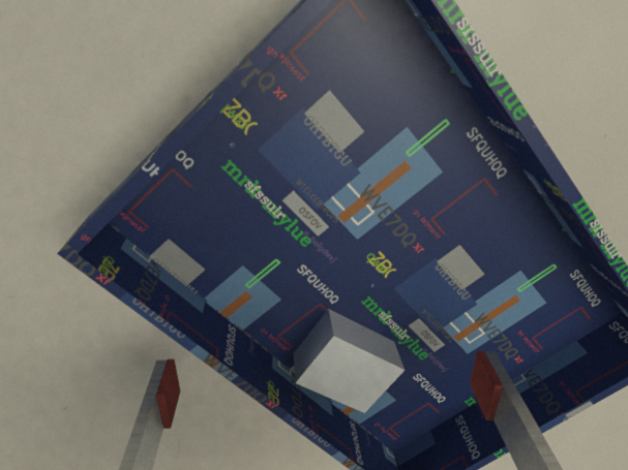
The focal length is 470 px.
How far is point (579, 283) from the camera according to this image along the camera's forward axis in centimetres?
17.8

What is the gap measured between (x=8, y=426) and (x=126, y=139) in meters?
0.139

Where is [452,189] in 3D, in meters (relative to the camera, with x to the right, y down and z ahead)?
(0.045, -0.015, 0.156)

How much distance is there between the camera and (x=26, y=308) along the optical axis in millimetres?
165

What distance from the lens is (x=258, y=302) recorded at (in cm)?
16.9

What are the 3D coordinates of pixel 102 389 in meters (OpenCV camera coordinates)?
(-0.086, 0.063, 0.185)

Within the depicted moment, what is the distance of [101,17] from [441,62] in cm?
9.6

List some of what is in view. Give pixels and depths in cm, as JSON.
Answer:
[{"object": "tray", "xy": [376, 233], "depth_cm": 16.1}, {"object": "block", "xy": [347, 362], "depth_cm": 16.4}]

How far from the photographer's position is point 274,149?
5.67 inches

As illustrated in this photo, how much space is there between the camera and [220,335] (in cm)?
16.0

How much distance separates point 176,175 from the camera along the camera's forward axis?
0.145m

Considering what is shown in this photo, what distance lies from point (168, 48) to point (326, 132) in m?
0.052

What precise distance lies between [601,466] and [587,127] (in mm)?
175

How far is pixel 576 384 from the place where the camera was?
178 millimetres

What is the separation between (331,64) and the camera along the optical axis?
135mm
